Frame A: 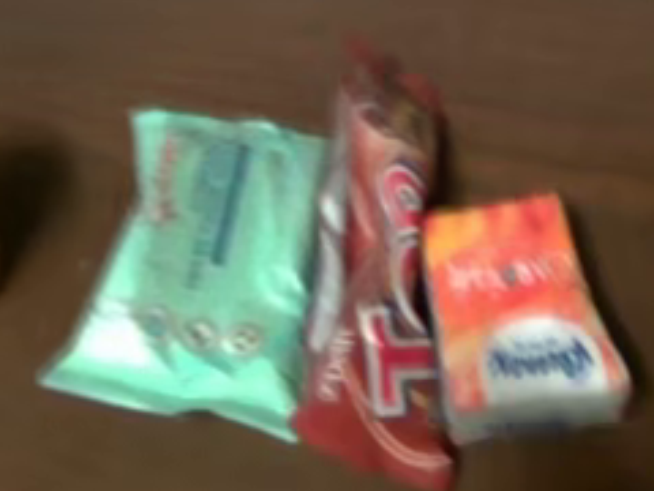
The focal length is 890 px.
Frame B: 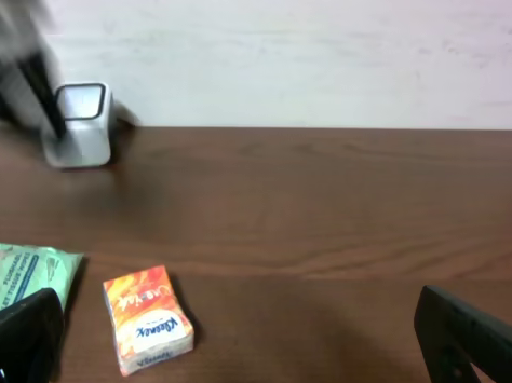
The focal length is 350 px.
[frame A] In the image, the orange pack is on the right.
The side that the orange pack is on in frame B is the left.
